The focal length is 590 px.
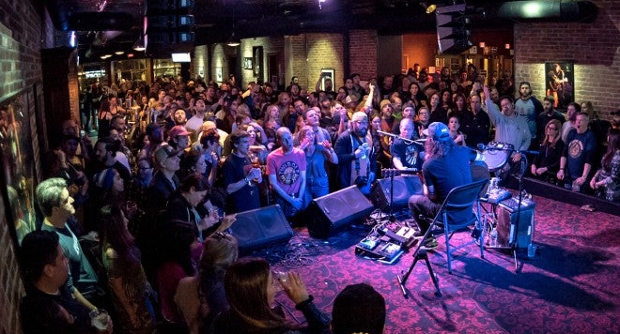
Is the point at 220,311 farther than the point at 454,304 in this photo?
No

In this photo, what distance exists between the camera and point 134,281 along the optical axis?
14.2ft

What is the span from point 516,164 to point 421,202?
463 centimetres

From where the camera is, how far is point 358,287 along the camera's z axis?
8.41 feet

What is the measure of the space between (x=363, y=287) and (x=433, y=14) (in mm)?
11897

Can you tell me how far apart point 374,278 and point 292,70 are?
613 inches

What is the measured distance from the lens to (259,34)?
62.0 ft

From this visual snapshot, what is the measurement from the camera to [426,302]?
20.0 feet

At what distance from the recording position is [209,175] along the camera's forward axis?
25.1 ft

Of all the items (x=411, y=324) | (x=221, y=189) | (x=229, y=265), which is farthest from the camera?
(x=221, y=189)

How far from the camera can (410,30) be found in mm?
14588

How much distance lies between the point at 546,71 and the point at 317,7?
7.08 m

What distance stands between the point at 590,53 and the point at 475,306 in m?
8.16

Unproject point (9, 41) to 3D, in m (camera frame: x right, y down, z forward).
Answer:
(-1.96, -0.82, 3.96)

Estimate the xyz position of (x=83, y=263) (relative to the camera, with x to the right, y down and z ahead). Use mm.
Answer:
(-1795, 765, 4693)

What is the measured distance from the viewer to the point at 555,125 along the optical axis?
10036mm

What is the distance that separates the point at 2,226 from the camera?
275 centimetres

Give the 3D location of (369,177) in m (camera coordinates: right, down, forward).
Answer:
(0.97, 0.18, 9.58)

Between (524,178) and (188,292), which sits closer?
(188,292)

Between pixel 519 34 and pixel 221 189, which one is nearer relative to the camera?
pixel 221 189

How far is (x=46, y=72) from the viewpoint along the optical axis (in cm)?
773

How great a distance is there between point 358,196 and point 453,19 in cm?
407

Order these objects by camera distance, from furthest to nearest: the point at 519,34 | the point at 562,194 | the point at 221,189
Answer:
the point at 519,34 > the point at 562,194 > the point at 221,189
